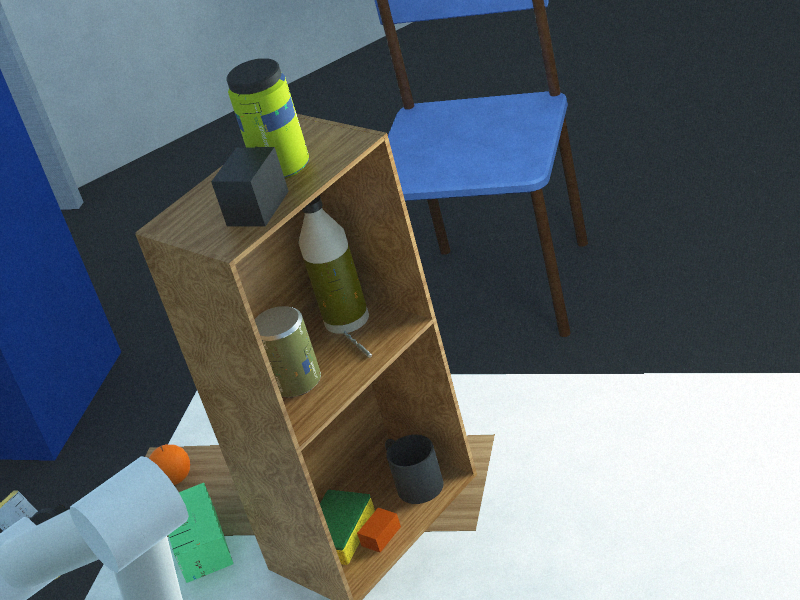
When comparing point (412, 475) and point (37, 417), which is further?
point (37, 417)

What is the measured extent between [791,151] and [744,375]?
73.04 inches

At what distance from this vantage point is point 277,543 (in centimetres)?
217.1

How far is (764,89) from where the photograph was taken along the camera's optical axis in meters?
4.351

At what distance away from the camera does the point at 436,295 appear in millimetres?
3890

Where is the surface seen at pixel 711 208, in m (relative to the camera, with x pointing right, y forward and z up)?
(0.829, 3.927, 0.244)

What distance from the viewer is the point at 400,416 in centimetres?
234.1

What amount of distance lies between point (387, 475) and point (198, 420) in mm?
414

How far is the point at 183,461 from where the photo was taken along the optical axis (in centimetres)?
243.0

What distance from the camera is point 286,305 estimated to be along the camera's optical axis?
2140 mm

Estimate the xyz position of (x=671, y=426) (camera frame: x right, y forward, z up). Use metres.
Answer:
(0.424, 2.304, -0.197)

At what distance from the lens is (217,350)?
193.4 centimetres

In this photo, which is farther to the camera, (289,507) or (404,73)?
(404,73)

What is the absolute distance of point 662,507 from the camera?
2.170 meters

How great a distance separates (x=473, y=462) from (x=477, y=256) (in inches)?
68.41

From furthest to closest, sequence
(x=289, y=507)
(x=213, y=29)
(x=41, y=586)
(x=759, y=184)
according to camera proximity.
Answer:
(x=213, y=29)
(x=759, y=184)
(x=289, y=507)
(x=41, y=586)

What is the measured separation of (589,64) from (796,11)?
2.214ft
